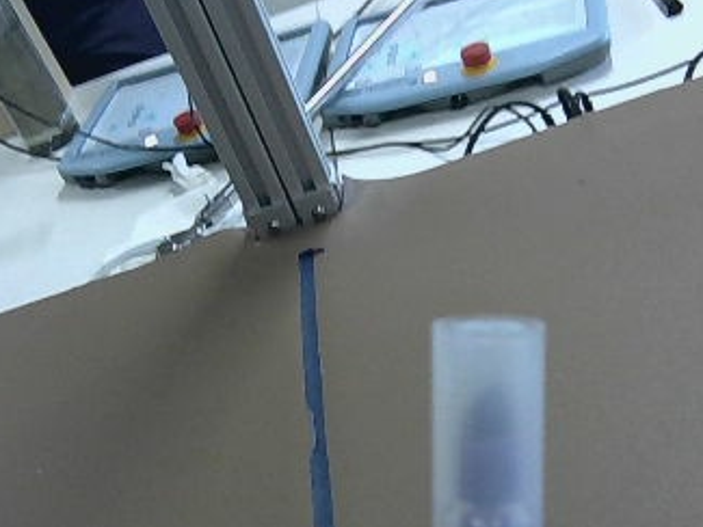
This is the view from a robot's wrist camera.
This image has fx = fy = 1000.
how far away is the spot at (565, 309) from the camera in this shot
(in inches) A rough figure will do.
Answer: 21 inches
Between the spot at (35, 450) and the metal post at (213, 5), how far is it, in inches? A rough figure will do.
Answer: 11 inches
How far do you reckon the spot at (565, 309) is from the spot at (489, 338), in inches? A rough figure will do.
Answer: 17 inches
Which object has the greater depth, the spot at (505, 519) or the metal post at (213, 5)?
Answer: the metal post at (213, 5)
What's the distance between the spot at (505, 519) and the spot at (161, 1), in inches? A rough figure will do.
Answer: 21 inches
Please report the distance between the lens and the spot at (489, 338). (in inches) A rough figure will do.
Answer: 5 inches
